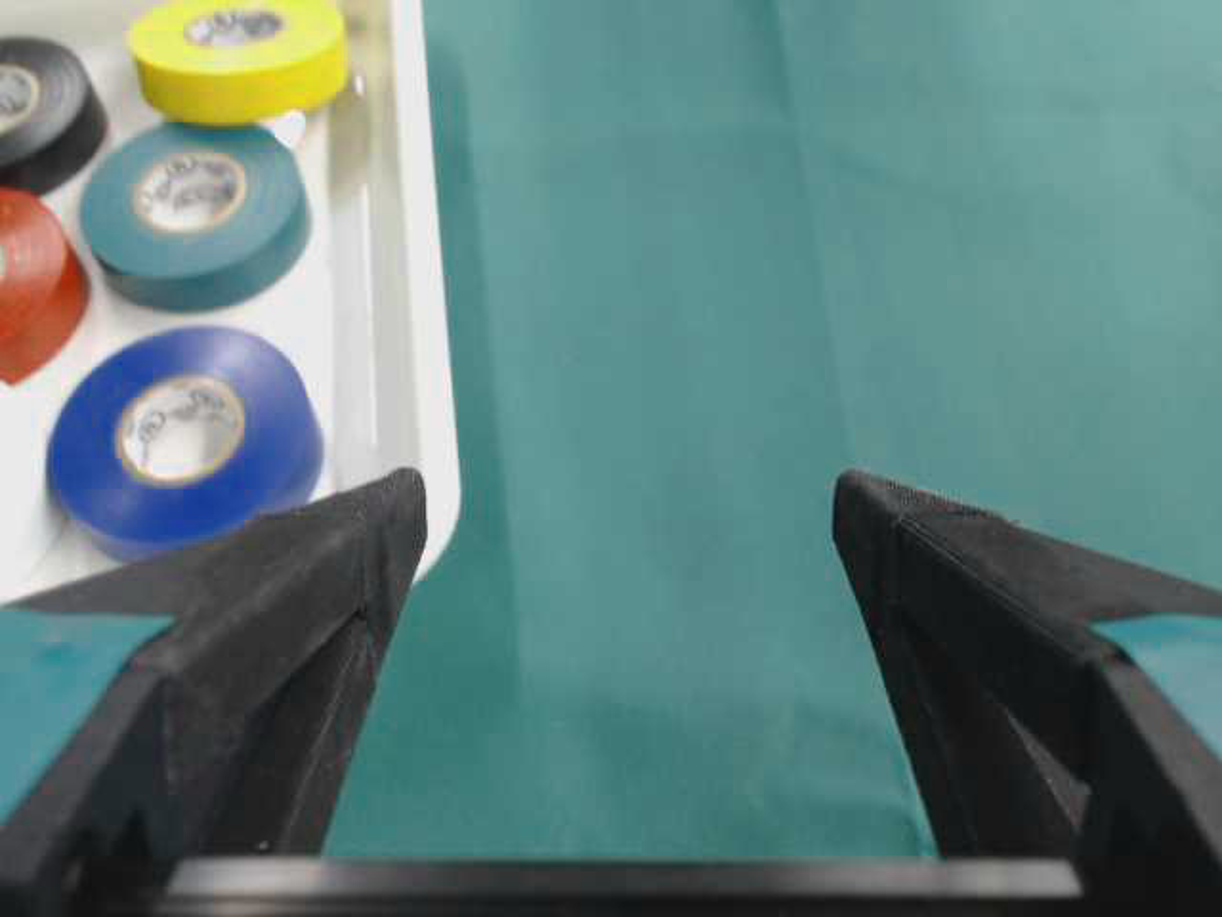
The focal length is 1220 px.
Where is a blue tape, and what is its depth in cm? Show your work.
Pixel: (184, 436)
Edges: (50, 486), (304, 391)
Size in the image = sqrt((304 - 50)**2 + (486 - 391)**2) = 271 px
Real size ~ 7.5 cm
Distance = focal length * real size / size in the image = 1220 * 7.5 / 271 = 33.8 cm
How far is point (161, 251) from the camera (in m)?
0.39
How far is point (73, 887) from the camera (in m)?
0.09
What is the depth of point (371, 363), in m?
0.39
